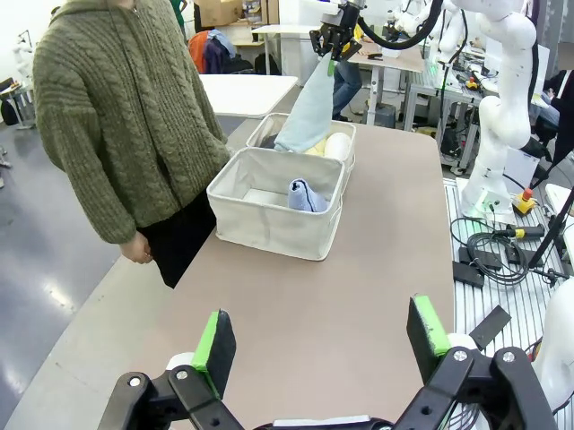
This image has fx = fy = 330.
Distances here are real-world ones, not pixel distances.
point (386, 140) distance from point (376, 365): 85.3 cm.
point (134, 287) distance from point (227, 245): 126.1 cm.
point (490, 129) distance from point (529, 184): 181.9 cm.
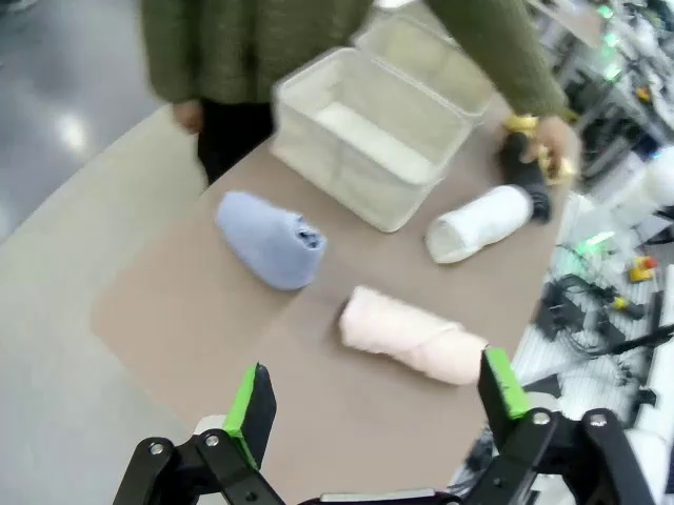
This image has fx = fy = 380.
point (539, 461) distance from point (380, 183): 51.1 cm.
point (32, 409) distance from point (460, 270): 154.6 cm.
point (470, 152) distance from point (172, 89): 63.4 cm.
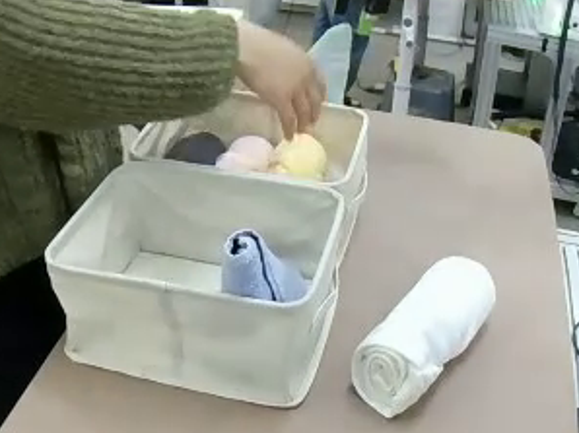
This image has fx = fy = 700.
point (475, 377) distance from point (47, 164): 56.3 cm.
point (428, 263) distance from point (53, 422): 52.0 cm.
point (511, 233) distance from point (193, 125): 49.6 cm.
